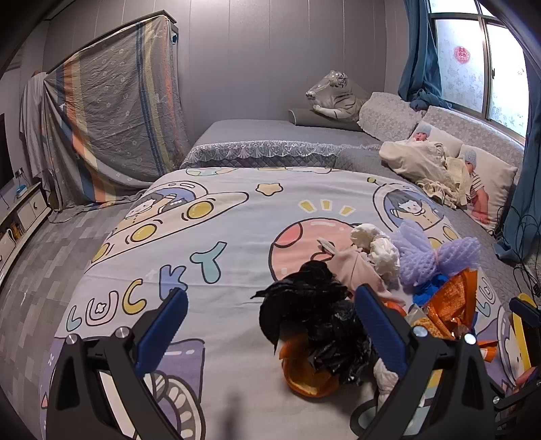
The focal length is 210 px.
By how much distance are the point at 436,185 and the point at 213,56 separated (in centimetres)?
209.8

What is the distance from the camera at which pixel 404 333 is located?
0.064m

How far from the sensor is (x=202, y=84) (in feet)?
5.244

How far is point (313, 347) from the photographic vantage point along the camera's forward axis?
0.123 m

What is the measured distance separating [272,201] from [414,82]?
6.011 ft

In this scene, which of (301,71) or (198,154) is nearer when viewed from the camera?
(198,154)

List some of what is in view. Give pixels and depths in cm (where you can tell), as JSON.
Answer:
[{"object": "black bag", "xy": [314, 318], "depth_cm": 12.3}, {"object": "cartoon bedspread", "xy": [216, 233], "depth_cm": 30.1}, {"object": "striped sheet", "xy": [111, 111], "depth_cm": 113.7}, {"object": "plush tiger", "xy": [338, 94], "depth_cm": 163.3}, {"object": "tiled floor", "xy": [44, 243]}, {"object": "crumpled cream cloth", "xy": [416, 162], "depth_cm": 76.6}]

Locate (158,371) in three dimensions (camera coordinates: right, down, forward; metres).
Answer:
(-0.107, 0.134, 0.142)

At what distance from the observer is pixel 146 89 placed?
1.127 m

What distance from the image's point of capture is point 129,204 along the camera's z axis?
1541 mm

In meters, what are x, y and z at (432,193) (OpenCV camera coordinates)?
(0.716, -0.162, 0.703)

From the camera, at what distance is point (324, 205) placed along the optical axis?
14.61 inches

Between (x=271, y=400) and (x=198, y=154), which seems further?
(x=198, y=154)

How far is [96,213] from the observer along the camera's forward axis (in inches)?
57.33

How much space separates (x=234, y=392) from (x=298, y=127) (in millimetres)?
1839

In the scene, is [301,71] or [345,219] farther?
[301,71]

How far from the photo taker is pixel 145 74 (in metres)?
1.045

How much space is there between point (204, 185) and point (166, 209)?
10.5 cm
